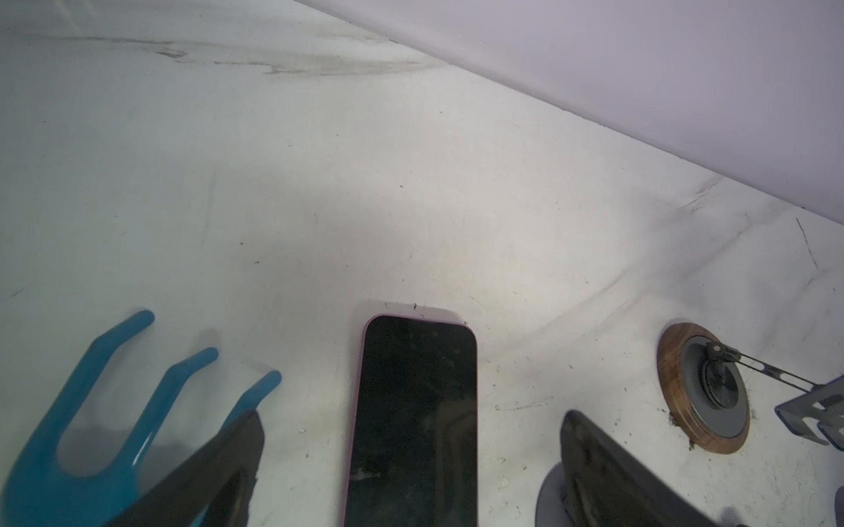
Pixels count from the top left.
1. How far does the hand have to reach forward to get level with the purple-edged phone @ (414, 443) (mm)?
37mm
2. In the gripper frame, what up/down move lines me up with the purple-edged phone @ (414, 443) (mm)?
65mm down
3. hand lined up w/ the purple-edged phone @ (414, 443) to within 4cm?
no
